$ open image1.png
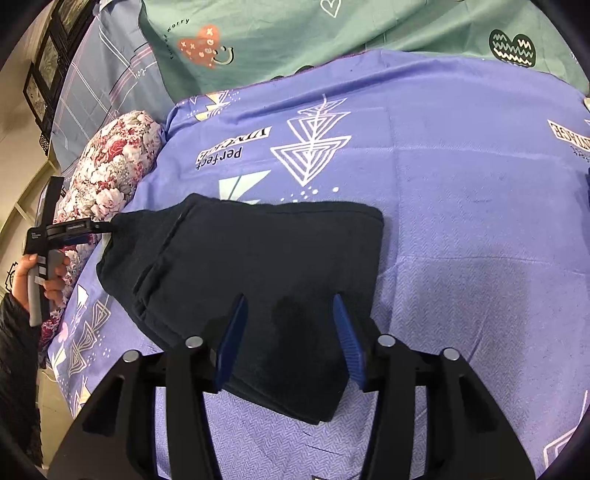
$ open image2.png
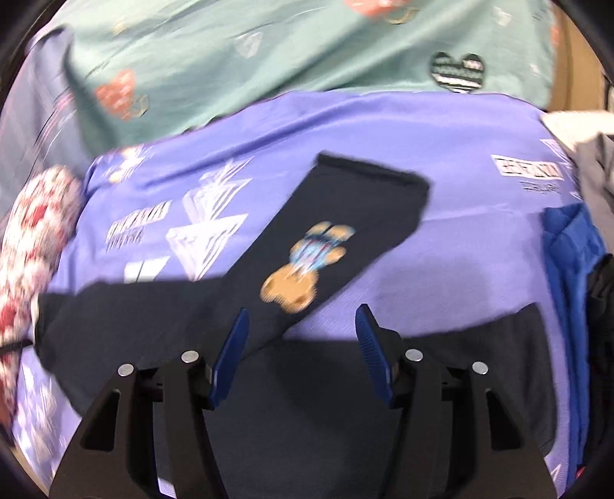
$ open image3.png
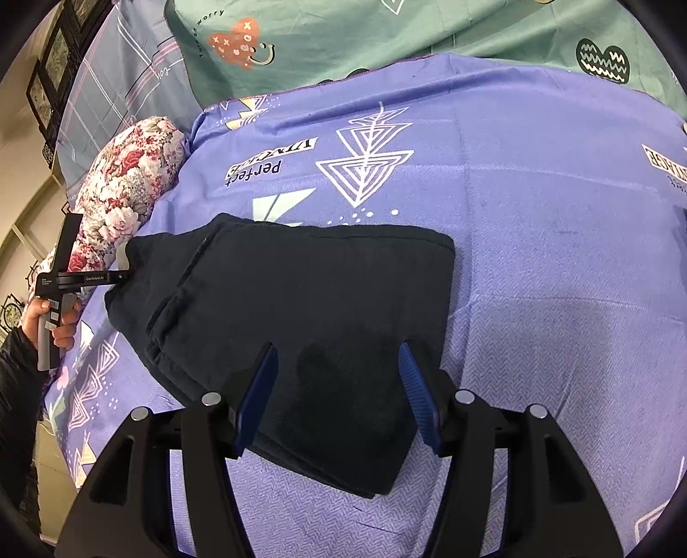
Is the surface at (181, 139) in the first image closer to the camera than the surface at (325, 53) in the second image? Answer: No
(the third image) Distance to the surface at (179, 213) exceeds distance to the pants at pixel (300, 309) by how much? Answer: Around 22.4cm
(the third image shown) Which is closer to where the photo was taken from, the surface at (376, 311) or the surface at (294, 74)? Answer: The surface at (376, 311)
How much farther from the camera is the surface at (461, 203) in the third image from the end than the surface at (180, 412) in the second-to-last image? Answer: 10.3cm
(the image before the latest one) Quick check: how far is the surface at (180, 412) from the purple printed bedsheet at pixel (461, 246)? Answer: Around 21.2cm
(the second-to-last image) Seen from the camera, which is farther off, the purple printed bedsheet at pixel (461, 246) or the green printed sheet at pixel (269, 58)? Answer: The green printed sheet
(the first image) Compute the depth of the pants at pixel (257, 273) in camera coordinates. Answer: Around 15.8cm
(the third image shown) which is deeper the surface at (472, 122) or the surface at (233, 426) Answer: The surface at (472, 122)
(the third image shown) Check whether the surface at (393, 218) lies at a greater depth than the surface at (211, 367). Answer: Yes
